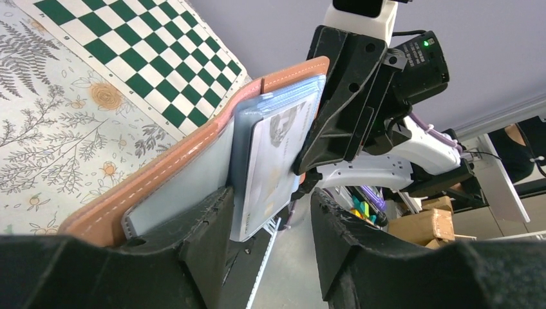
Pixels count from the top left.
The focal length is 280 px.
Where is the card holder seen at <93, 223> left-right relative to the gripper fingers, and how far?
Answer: Left 4.9 centimetres.
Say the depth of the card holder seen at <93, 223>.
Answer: 7.7 centimetres.
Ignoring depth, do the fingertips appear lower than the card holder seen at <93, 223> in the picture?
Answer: No.
